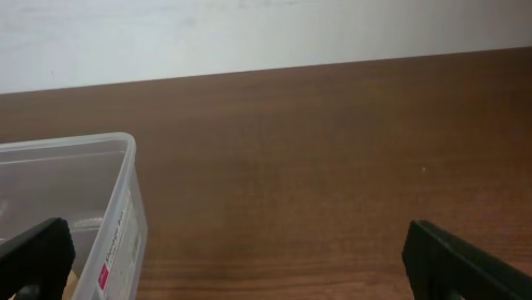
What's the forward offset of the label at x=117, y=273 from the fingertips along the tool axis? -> 82 millimeters
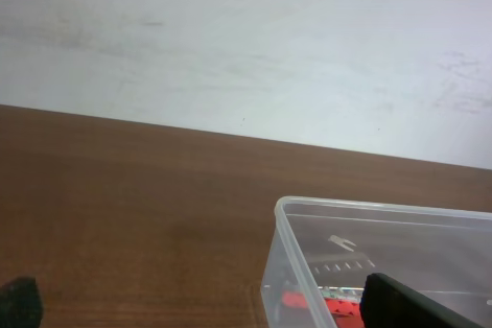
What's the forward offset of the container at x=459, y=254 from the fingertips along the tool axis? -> 195 millimeters
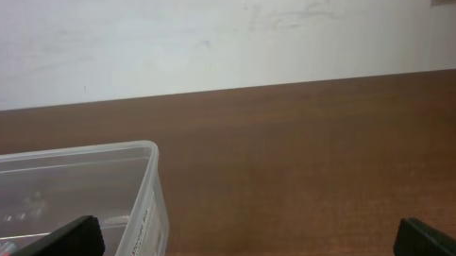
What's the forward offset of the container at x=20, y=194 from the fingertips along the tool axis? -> 175 millimeters
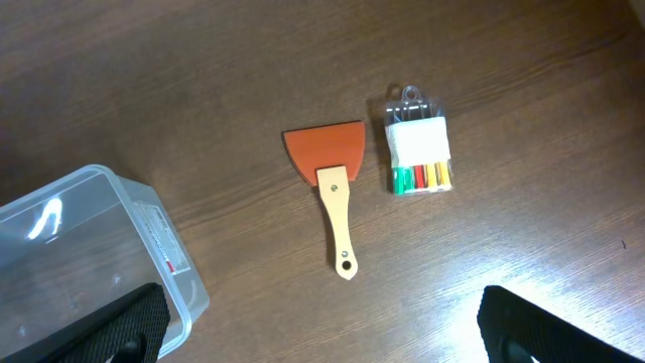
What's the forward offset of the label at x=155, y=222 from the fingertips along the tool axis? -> 227 millimeters
